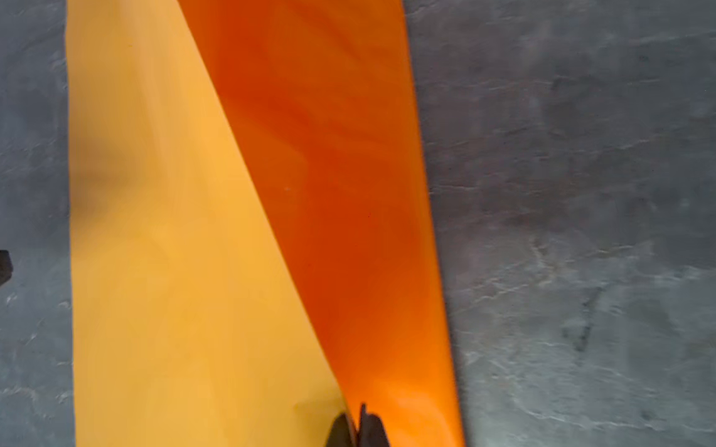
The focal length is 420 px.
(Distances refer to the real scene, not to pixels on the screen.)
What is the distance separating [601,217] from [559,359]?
65 millimetres

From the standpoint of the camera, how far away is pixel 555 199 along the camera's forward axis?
20.4 centimetres

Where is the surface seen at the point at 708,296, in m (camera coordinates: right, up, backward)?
(0.147, -0.028, -0.181)

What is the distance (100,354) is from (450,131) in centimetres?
28.5

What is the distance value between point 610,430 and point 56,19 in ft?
1.560

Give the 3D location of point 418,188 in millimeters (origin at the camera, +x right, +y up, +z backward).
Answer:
(33, 18, -226)

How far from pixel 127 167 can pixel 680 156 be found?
33.6 centimetres

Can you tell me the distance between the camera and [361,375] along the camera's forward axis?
22.9cm

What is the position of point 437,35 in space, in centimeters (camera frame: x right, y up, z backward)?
(4.4, 9.8, -22.9)

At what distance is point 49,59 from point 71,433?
0.932 feet

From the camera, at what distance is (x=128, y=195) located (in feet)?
1.009

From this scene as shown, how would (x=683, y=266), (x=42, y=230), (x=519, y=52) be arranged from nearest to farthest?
(x=683, y=266)
(x=519, y=52)
(x=42, y=230)

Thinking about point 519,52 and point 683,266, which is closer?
point 683,266

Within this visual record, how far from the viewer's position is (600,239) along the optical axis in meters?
0.197

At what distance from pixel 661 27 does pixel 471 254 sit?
130mm

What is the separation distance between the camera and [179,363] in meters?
0.282

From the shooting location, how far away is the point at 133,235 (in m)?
0.303

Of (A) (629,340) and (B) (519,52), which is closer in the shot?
(A) (629,340)

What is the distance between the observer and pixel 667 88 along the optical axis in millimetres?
189

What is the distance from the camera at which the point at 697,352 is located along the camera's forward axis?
18.2cm

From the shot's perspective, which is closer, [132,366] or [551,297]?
[551,297]

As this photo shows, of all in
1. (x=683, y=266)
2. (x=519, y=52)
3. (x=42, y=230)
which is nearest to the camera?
(x=683, y=266)

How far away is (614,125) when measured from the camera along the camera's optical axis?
7.72 inches
